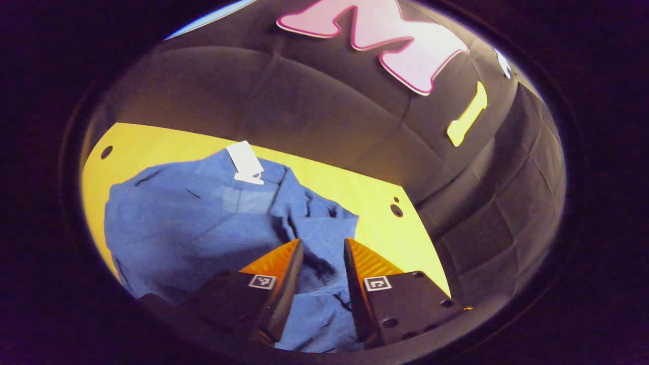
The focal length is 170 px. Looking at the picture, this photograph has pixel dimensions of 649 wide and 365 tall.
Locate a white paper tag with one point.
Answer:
(245, 162)

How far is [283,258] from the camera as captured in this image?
11.0 cm

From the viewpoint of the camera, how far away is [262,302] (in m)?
0.052

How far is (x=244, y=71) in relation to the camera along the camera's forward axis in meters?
0.203

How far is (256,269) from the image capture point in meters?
0.089
